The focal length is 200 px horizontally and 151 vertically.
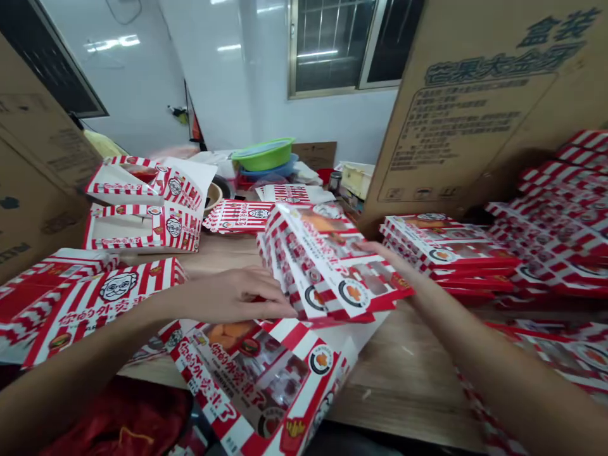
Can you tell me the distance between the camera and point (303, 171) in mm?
984

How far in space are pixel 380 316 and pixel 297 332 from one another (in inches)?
10.57

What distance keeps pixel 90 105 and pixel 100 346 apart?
2693 mm

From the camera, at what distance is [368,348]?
1.310ft

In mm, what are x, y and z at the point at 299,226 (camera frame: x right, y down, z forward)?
(-8, -3, 273)

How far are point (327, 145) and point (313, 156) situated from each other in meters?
0.166

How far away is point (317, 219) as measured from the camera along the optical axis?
309 millimetres

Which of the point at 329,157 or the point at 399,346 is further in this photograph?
the point at 329,157

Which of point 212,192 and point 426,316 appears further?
point 212,192

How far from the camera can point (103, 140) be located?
105.4 cm

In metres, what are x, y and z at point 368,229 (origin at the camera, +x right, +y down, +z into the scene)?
(0.163, 0.004, 0.586)

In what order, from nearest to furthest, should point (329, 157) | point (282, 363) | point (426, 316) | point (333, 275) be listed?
point (333, 275), point (282, 363), point (426, 316), point (329, 157)

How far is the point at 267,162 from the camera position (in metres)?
0.870

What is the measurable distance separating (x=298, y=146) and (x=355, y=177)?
1510 mm

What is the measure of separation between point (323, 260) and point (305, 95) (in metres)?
2.015

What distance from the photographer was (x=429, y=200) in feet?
1.812

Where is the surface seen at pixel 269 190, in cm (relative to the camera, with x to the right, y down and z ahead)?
(-14.9, -21.5, 84.8)

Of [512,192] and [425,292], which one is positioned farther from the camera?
[512,192]

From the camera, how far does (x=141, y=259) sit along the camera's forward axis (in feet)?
1.794

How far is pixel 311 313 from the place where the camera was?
225 millimetres

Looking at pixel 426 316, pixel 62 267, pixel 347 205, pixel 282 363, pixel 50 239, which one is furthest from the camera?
pixel 347 205

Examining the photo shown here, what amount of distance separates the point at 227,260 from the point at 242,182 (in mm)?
598

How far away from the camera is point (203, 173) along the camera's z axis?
2.246 feet
